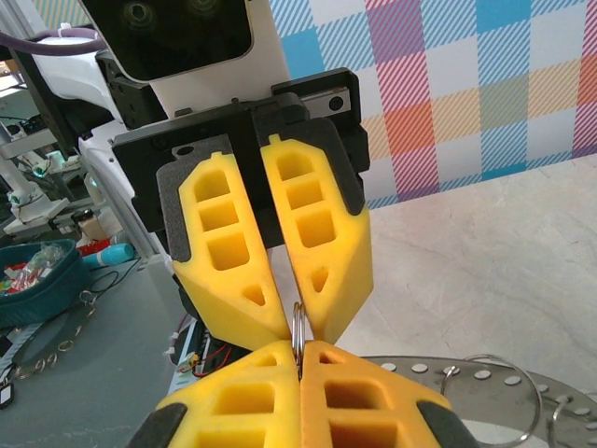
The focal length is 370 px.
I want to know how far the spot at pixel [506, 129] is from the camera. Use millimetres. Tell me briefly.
I'd estimate 701 mm.
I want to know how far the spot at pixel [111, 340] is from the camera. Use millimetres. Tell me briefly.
I'd estimate 602 mm.
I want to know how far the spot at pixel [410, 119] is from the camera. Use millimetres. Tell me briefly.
I'd estimate 691 mm.
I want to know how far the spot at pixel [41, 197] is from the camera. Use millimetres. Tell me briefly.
I'd estimate 1205 mm.
